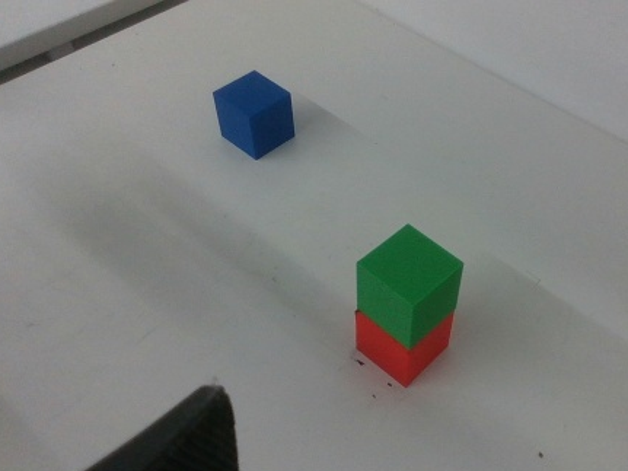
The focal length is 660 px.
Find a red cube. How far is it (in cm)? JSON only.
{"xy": [404, 352], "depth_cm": 44.9}
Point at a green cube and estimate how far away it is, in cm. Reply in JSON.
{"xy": [408, 282], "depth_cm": 40.8}
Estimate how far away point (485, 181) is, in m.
0.641
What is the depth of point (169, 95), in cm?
69.0
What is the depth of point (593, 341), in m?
0.529
